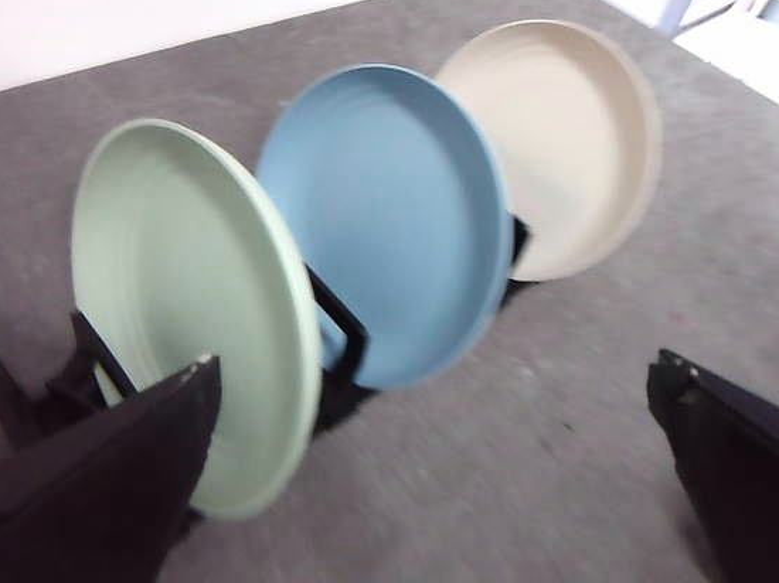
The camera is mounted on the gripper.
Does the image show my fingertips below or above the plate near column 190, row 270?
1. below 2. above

1. below

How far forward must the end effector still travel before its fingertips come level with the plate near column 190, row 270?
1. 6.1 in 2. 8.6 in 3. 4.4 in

2. 8.6 in

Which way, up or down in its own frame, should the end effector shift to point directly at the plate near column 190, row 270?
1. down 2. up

1. down

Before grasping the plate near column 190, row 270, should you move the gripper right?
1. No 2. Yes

1. No

